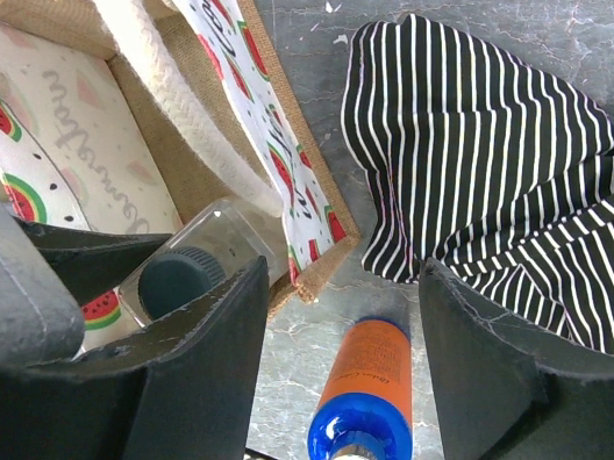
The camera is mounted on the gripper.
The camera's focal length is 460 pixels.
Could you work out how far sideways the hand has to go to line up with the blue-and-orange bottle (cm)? 0.9 cm to the right
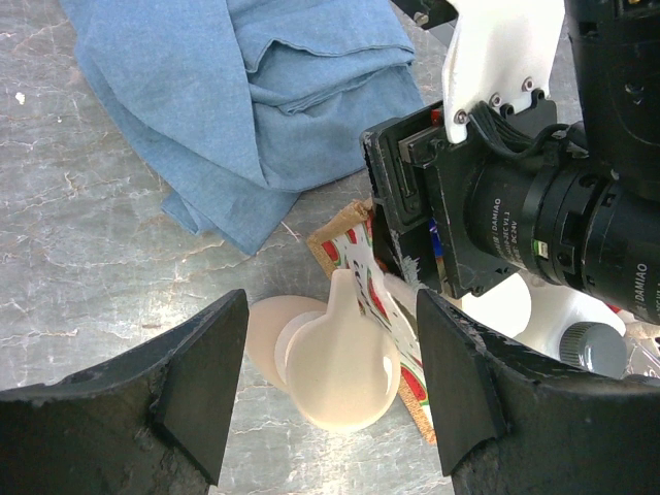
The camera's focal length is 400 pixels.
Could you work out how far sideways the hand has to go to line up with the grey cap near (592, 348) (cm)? 14.4 cm to the right
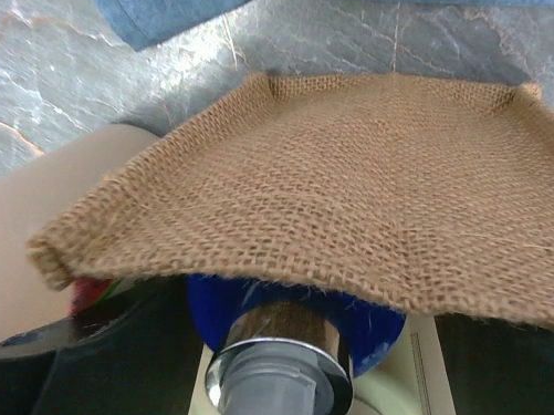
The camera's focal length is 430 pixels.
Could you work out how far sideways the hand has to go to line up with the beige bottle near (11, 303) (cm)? 8.9 cm to the left
